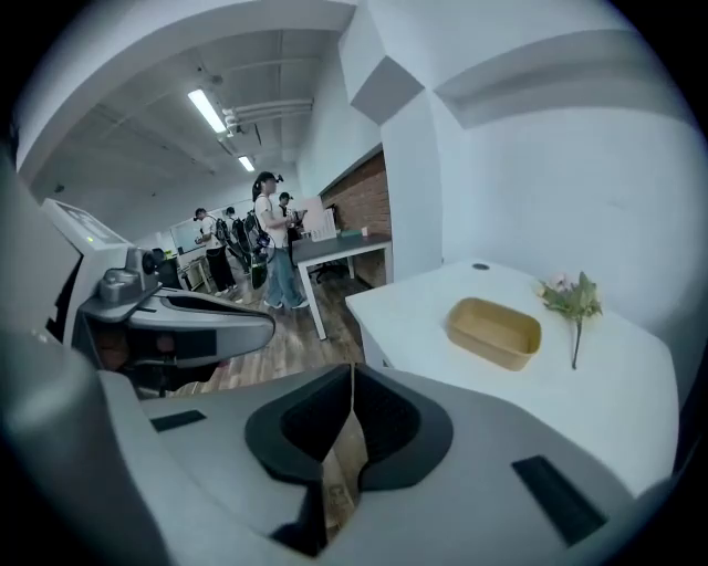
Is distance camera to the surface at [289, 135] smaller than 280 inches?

Yes.

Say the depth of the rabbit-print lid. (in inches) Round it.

I can't find the rabbit-print lid in this picture.

